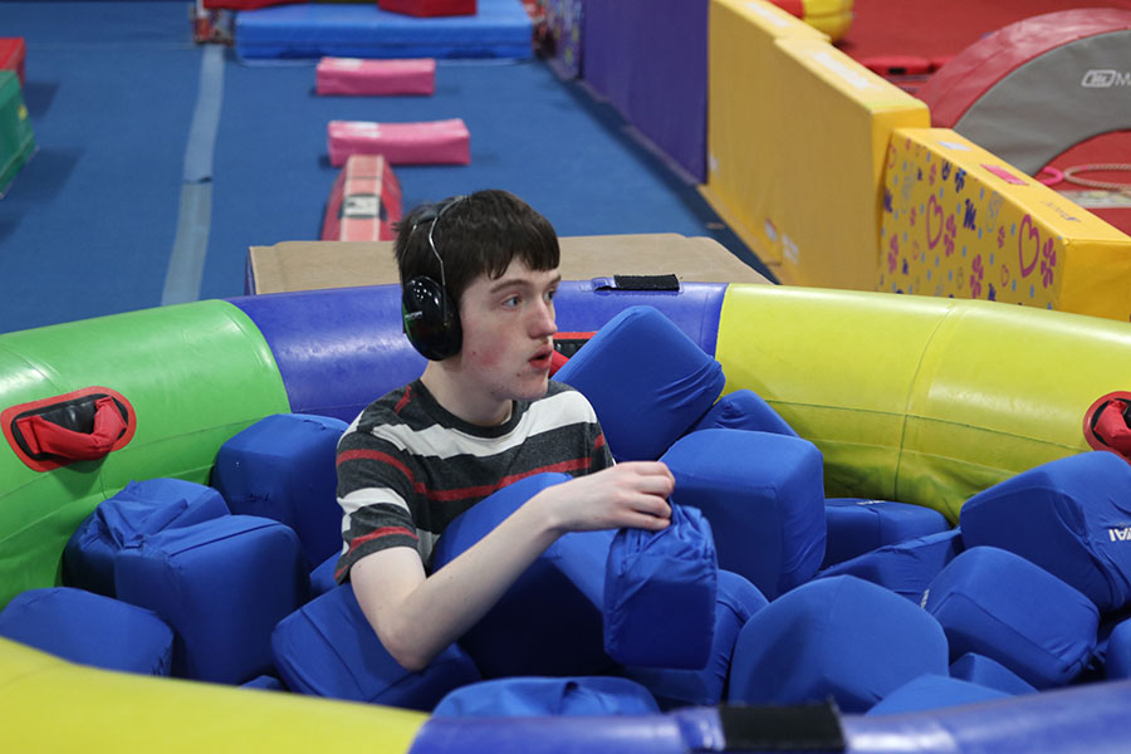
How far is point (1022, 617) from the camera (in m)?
1.482
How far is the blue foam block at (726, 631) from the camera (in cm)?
142.5
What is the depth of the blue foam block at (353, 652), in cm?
133.7
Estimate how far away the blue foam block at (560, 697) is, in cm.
115.5
